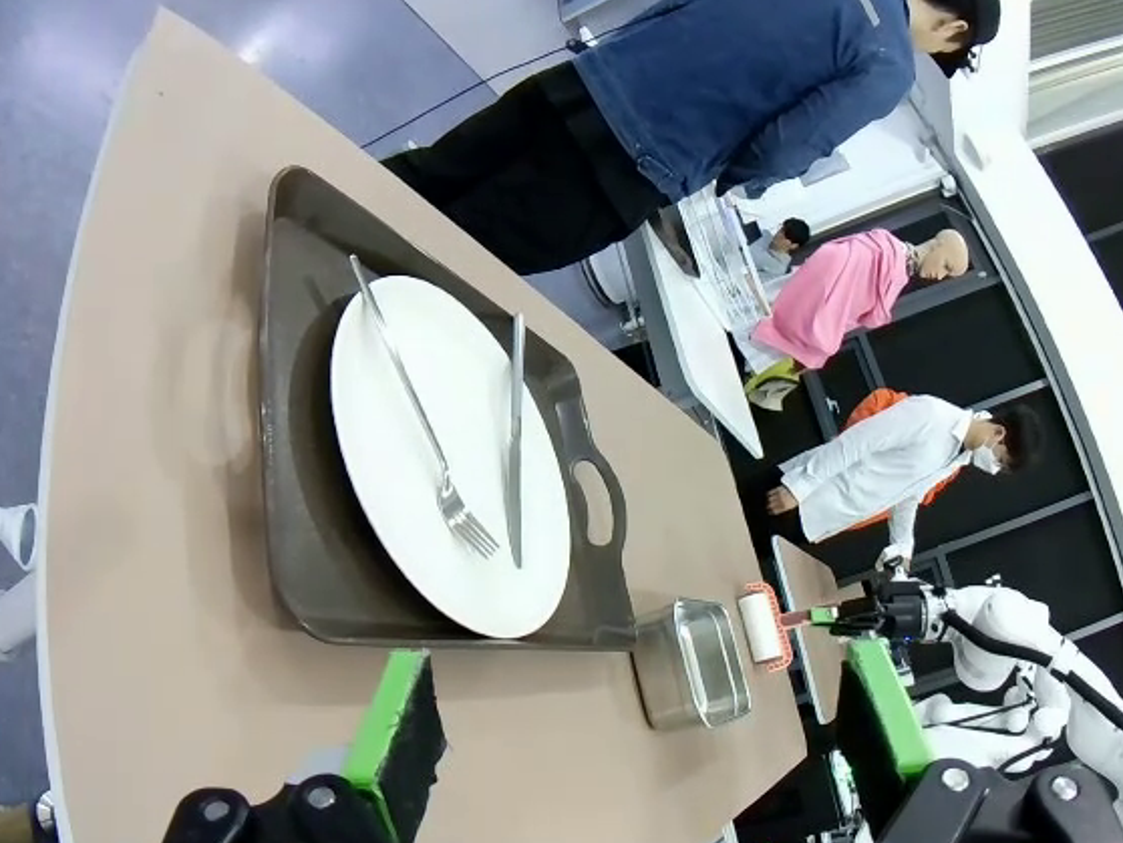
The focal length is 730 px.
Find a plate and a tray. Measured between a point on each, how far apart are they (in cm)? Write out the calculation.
Plate: pixel (457, 365), depth ~ 51.5 cm
Tray: pixel (341, 586), depth ~ 35.1 cm
Difference across the image ~ 13.6 cm
Depth difference = 51.5 - 35.1 = 16.4 cm
Straight-line distance = sqrt(difference across the image**2 + depth difference**2) = sqrt(13.6**2 + 16.4**2) = 21.3 cm
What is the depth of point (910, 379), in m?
4.515
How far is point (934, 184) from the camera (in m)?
4.039
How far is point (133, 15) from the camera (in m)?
1.225
